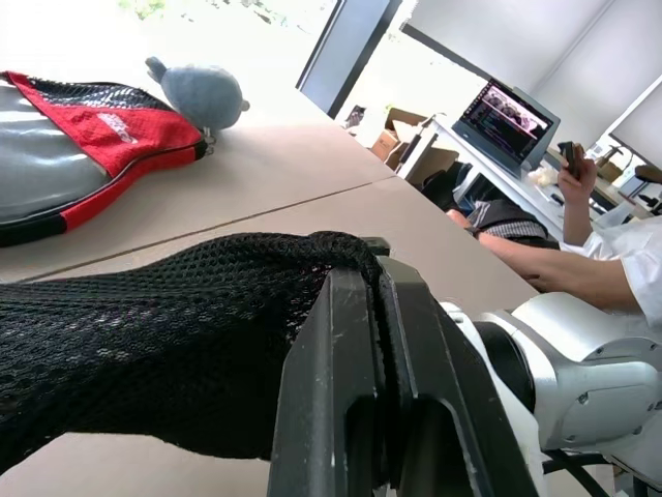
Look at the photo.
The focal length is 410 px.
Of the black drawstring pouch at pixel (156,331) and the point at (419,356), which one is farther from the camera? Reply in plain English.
The black drawstring pouch at pixel (156,331) is farther.
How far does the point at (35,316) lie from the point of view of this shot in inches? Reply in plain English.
4.1 inches or so.
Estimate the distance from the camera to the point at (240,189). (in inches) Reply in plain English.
About 14.8 inches from the camera.
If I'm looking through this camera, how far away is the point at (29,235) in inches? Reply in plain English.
I'd say 8.9 inches.
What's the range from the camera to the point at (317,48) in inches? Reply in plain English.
The camera is 53.7 inches from the point at (317,48).
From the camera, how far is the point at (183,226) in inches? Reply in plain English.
11.9 inches from the camera.
